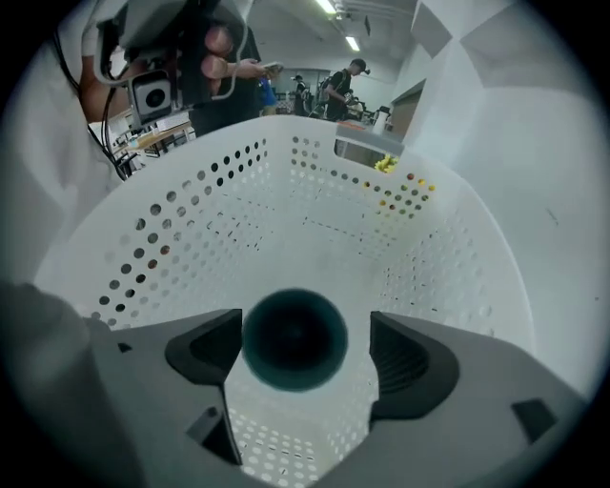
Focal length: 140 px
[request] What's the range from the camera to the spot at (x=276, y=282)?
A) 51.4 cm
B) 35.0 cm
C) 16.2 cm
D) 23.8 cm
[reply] D
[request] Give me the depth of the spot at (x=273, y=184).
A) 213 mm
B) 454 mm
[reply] A
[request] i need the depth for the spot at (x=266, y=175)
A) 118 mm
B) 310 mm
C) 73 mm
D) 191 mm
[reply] D
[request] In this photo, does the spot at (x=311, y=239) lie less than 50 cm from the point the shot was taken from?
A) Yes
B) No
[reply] A
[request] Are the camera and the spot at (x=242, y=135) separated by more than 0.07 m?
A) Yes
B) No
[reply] A
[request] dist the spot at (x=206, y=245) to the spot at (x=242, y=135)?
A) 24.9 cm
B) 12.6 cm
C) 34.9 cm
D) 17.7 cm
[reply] B
